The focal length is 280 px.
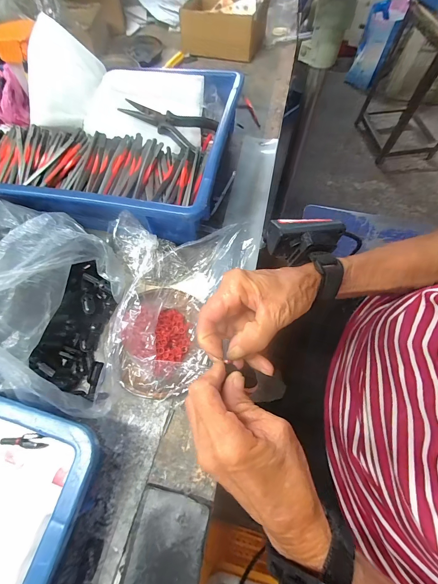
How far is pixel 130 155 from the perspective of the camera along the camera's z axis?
34.4 cm

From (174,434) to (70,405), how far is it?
100 millimetres

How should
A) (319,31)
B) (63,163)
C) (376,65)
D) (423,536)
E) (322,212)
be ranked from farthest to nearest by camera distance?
(376,65) > (322,212) > (319,31) > (63,163) > (423,536)

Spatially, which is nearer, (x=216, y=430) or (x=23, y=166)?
(x=216, y=430)

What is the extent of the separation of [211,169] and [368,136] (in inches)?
57.42

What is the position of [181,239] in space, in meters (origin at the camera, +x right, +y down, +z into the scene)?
(-0.050, -0.065, 0.339)

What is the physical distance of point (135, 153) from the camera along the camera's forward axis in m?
0.345

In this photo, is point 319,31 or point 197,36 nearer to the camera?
point 319,31

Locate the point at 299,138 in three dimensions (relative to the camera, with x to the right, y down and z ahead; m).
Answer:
(0.381, -0.764, 1.426)

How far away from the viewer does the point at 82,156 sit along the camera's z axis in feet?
1.131

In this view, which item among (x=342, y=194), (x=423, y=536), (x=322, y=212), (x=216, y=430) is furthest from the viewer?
(x=342, y=194)

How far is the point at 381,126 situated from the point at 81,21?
1.421m

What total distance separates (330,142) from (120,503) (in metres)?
1.601

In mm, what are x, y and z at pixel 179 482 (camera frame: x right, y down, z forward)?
(-39, 171, 249)

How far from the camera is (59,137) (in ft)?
1.142

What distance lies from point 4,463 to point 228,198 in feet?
1.279

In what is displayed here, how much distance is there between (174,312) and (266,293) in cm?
11.4

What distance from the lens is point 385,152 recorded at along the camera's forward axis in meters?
1.269

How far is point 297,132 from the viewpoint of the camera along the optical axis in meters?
1.449

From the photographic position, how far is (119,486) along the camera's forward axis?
24.4 cm

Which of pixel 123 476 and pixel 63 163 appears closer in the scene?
pixel 123 476

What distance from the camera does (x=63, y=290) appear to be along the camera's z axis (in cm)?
27.1

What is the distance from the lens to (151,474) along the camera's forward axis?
250mm
